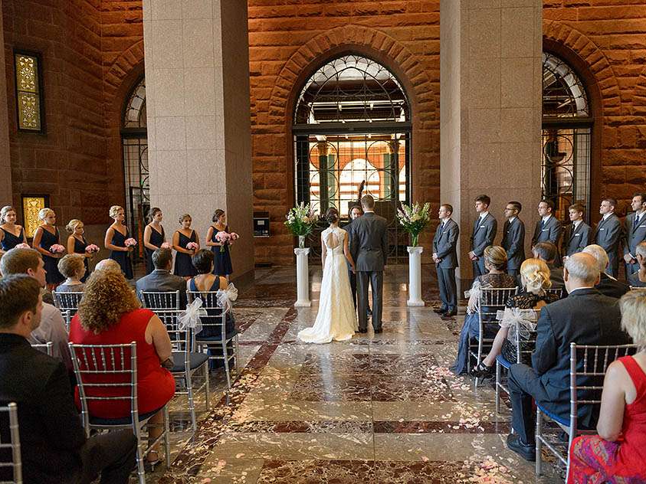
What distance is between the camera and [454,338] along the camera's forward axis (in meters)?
5.60

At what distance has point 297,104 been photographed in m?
12.5

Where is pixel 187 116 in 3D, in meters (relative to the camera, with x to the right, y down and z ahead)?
(-2.28, -2.11, 8.37)

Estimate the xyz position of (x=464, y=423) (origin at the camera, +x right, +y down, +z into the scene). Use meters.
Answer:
(0.99, 1.28, 3.43)

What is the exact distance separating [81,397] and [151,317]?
1.69 ft

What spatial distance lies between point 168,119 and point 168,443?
6558 mm

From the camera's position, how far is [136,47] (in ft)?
40.4

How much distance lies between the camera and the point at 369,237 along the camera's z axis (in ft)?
19.4

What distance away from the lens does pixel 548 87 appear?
466 inches

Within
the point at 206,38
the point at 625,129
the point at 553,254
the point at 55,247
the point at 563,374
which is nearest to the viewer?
the point at 563,374

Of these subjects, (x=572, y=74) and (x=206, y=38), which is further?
(x=572, y=74)

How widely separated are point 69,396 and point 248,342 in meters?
3.77

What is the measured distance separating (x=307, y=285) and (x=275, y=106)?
19.8 ft

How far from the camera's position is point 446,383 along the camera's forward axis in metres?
4.22

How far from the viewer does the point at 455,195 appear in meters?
7.95

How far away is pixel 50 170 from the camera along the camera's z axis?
10826 mm

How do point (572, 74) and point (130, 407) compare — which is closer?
point (130, 407)

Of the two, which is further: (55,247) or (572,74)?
(572,74)

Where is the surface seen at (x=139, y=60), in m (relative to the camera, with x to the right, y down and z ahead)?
(-4.55, -4.49, 12.35)

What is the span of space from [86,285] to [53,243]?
5.21 metres

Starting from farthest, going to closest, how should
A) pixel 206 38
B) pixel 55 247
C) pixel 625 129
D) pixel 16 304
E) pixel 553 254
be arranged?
pixel 625 129
pixel 206 38
pixel 55 247
pixel 553 254
pixel 16 304

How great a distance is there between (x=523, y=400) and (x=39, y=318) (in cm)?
265

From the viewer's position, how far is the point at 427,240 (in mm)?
12083
